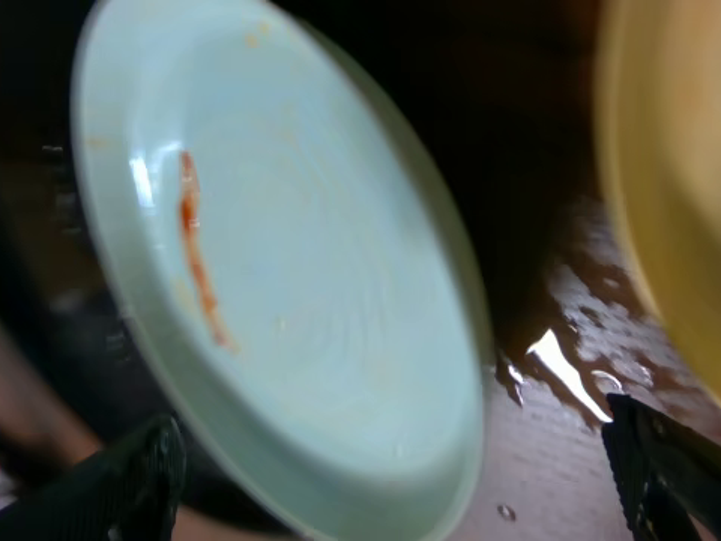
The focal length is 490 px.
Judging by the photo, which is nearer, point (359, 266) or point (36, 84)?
point (359, 266)

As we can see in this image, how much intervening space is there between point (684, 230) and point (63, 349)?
0.373 meters

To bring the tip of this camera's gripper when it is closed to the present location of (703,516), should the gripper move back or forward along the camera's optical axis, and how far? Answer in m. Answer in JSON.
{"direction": "back", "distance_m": 0.028}

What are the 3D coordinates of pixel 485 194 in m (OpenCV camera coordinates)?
(0.034, -0.020, 0.129)

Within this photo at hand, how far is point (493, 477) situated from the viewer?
173mm

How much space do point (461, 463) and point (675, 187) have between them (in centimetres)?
11.4

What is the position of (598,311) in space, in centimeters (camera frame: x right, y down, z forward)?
(6.3, 1.1, 12.6)

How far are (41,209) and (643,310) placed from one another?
0.972 feet

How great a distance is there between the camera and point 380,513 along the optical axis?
7.86 inches

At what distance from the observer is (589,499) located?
152 millimetres

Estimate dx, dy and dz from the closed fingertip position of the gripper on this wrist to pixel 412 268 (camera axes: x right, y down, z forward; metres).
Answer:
(0.012, -0.035, 0.053)

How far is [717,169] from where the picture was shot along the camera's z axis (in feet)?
0.305

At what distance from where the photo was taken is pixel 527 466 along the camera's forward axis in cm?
16.2

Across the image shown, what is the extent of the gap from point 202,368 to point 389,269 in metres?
0.120

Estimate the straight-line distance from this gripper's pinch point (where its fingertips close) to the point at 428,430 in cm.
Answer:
8.4

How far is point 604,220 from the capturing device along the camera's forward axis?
11.5cm

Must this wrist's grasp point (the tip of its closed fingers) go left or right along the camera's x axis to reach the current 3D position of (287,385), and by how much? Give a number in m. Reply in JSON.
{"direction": "left", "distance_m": 0.035}

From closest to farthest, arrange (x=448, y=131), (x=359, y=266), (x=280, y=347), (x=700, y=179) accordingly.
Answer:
(x=700, y=179)
(x=448, y=131)
(x=359, y=266)
(x=280, y=347)

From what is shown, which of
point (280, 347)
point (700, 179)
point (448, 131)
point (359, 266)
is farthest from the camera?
point (280, 347)

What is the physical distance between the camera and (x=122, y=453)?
79 mm

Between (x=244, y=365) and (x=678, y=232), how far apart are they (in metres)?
0.176

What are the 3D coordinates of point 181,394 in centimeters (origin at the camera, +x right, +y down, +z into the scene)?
(-8.2, 5.7, 22.6)

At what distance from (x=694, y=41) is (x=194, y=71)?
140 mm

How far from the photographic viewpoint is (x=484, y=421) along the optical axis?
0.162 m

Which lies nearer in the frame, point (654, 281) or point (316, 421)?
point (654, 281)

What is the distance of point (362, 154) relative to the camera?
0.460 ft

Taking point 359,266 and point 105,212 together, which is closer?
point 359,266
